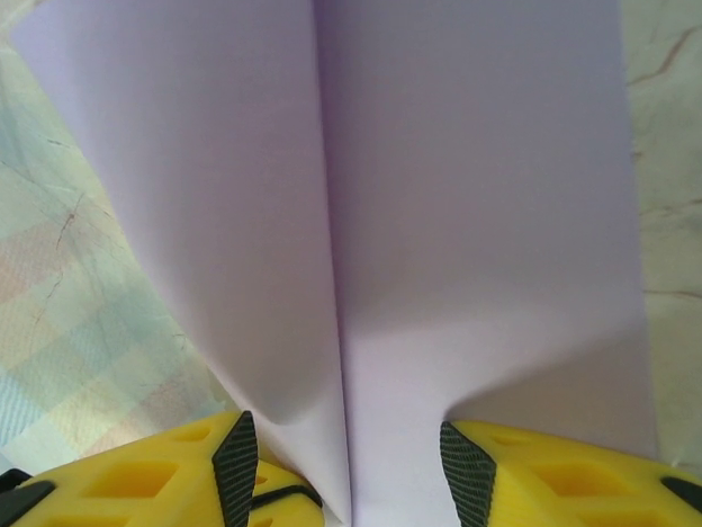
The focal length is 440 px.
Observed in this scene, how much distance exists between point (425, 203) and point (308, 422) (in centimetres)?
6.7

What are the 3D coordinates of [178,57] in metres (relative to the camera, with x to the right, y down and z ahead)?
(-0.028, -0.033, 0.071)

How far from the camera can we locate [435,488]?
10.3 centimetres

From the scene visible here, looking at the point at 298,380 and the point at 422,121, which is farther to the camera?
the point at 298,380

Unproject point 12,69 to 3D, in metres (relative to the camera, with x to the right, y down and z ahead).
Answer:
(-0.078, -0.045, 0.101)

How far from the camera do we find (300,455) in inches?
4.53

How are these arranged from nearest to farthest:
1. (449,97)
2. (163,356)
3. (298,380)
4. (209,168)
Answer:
(449,97) → (209,168) → (298,380) → (163,356)

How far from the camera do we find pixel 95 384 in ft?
0.655

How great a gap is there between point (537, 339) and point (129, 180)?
8.3 cm

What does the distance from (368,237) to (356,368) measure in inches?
1.34

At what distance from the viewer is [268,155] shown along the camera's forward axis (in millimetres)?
73

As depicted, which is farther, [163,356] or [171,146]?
[163,356]

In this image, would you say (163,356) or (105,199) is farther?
(163,356)

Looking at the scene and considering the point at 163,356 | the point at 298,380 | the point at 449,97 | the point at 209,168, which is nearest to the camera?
the point at 449,97

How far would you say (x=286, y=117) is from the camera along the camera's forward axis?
0.224 ft

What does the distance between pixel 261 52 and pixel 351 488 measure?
0.113 m

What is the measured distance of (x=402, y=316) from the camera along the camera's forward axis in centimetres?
8.0

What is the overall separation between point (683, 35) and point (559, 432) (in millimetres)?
61

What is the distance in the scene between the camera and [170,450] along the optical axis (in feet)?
0.236

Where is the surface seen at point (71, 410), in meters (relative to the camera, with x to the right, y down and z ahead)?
(-0.161, 0.085, 0.251)

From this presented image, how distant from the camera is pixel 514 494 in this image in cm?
6.1

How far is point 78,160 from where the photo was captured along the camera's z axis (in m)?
0.107
